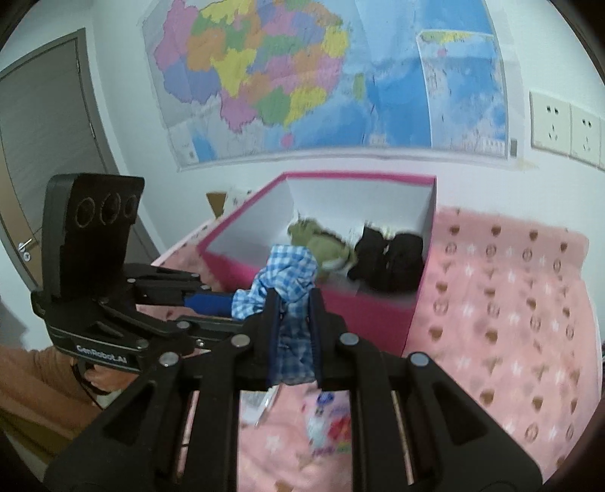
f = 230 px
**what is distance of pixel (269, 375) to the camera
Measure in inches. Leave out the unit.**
2.6

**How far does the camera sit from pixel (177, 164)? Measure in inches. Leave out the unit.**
29.1

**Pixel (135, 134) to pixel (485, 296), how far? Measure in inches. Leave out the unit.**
51.2

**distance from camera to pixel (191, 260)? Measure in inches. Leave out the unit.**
19.0

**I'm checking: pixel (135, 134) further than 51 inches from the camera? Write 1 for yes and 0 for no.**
0

